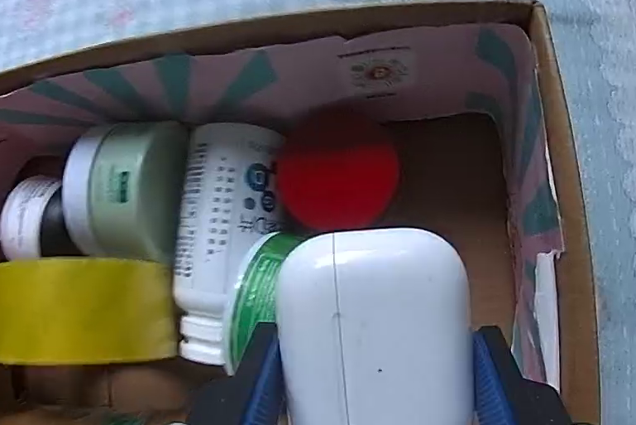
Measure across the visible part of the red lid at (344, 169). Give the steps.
True span: about 5.7 cm
Edge pixels: (275, 180), (400, 162)
Apparent span = sqrt((400 - 275)^2 + (180 - 162)^2) = 126 px
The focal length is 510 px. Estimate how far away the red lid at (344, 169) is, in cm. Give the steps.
Distance from the camera = focal length * true span / apparent span = 510 * 5.7 / 126 = 23.1 cm
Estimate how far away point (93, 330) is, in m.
0.193
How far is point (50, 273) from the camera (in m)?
0.188
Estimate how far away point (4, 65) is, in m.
0.311
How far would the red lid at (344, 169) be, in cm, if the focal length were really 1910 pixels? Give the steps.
Distance from the camera = focal length * true span / apparent span = 1910 * 5.7 / 126 = 86.4 cm
